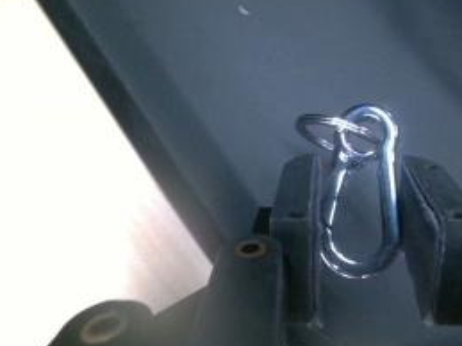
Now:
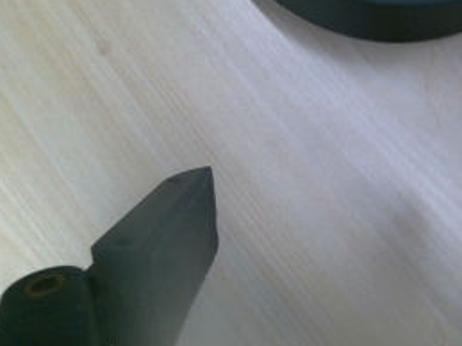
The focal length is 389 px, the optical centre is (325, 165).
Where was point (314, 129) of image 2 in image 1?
out of view
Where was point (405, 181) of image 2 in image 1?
out of view
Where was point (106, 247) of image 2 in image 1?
on the gripper
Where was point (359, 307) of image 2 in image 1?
out of view
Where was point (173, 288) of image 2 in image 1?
on the gripper
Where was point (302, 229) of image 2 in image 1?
out of view
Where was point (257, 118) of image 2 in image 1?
out of view
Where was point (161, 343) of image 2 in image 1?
on the gripper
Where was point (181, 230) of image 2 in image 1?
on the gripper
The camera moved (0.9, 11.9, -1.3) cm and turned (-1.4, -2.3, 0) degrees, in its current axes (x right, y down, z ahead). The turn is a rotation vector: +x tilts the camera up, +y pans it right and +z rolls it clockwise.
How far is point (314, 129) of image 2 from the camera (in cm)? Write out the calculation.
In image 1: out of view, so can't triangulate
Depth by eye: about 15.4 cm
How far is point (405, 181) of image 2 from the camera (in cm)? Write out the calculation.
In image 1: out of view, so can't triangulate
Depth by eye: about 15.1 cm
